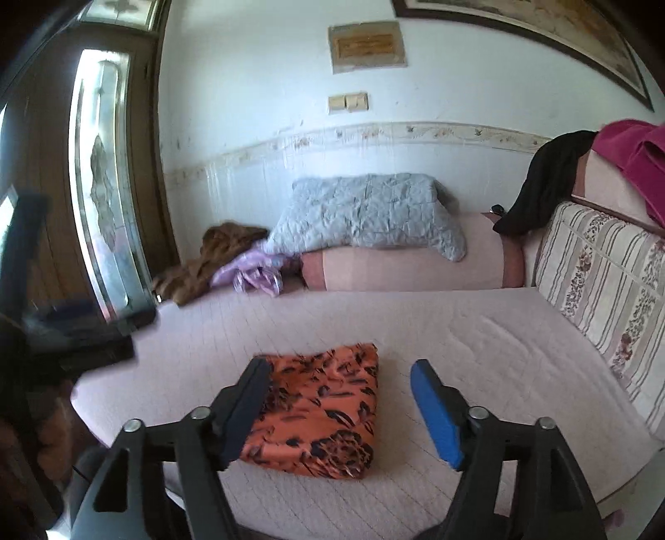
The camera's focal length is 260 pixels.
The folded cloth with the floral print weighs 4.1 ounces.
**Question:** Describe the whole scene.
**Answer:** A wide bed or daybed with a pale cover stands against a white wall, with pillows, cushions and loose fabrics along its back and side. A folded cloth with a dark floral pattern lies in the middle, between the black jaws of a gripper. A wooden door with a glass panel is on the left, and a framed picture hangs at the upper right.

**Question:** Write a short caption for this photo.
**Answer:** A gripper reaches toward a folded patterned cloth lying on a bed.

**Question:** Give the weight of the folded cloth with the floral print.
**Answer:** The folded cloth weighs 4.1 ounces.

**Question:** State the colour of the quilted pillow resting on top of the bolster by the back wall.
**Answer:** The quilted pillow is light grey.

**Question:** How far into the scene is the orange cloth at (320, 411), counting from the camera?
**Answer:** It's 335 millimeters away.

**Question:** Checking: how far is the orange cloth at (320, 411) from the bed at (477, 332)?
**Answer:** 434 millimeters

